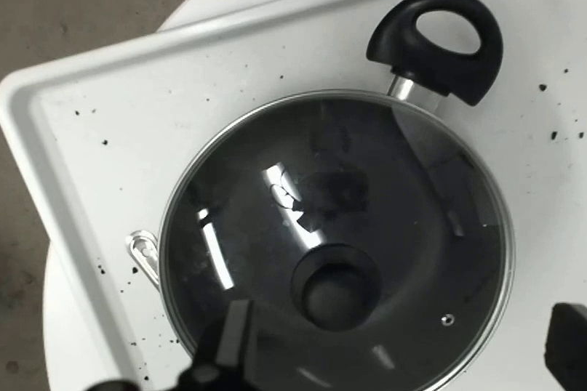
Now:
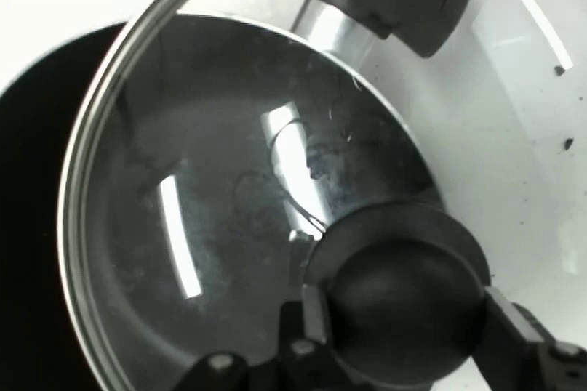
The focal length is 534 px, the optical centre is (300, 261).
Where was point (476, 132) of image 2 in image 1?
[496, 136]
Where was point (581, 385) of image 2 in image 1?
on the gripper
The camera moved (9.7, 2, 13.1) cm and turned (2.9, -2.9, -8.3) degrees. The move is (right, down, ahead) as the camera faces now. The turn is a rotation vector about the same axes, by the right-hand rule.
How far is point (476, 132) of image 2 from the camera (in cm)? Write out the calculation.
In image 1: (496, 136)
Lens distortion: small
With the camera's turn undone = (496, 136) rotated by (-2.9, 2.9, 8.3) degrees = (540, 194)
Shift in x = 540 - 476 = 64 px
Pixels from centre = 540 - 300 = 240 px
Depth = (focal length * move right - pixels from centre * move ahead) / shift = (534 * 9.7 - 240 * 13.1) / 64 = (5179.8 - 3144) / 64 = 2035.8 / 64 = 31.8 cm
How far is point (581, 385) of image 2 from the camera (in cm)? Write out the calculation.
In image 1: it moves with the camera, so can't triangulate
Depth by eye ≈ 10.8 cm
